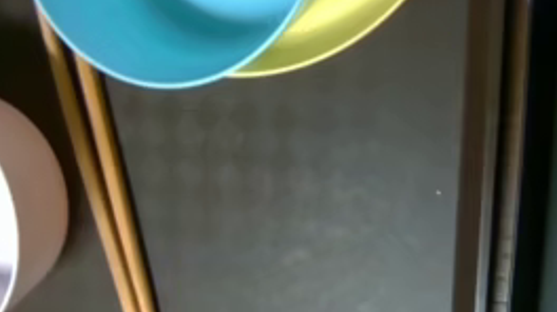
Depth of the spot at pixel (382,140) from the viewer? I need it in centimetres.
27.3 cm.
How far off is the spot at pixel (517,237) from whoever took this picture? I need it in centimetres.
25.0 cm.
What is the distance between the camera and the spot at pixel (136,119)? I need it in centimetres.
31.6 cm.
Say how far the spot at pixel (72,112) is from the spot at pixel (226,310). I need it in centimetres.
11.3 cm.
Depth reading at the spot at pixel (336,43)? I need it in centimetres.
25.4 cm.
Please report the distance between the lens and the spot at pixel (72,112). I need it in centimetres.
32.5 cm.
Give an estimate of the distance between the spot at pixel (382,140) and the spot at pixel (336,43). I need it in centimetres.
4.5 cm.
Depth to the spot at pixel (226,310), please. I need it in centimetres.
31.7 cm.
